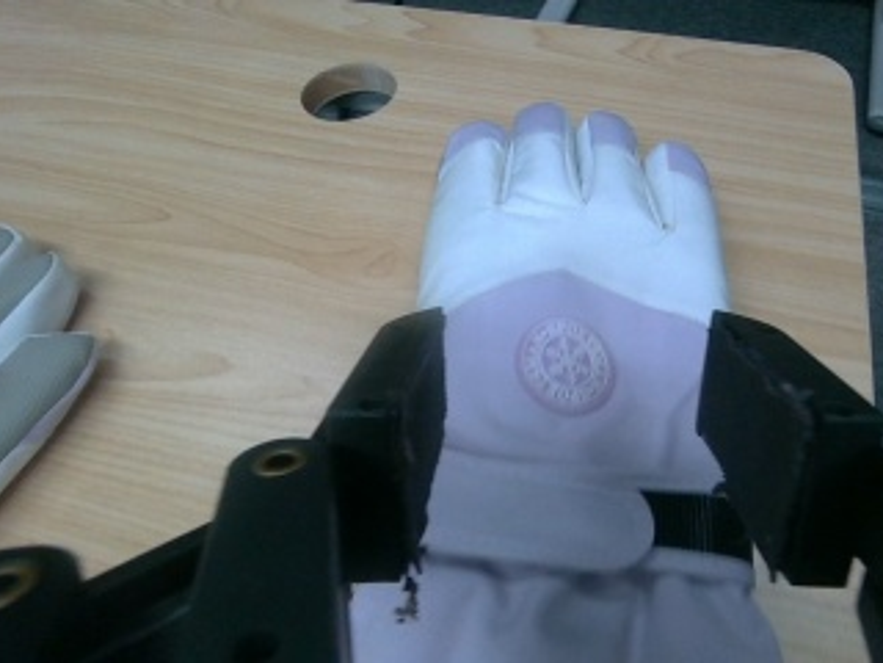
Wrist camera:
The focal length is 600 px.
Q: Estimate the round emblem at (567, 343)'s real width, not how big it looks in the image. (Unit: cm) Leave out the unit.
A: 2.9
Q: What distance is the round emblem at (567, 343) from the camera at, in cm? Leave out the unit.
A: 17.6
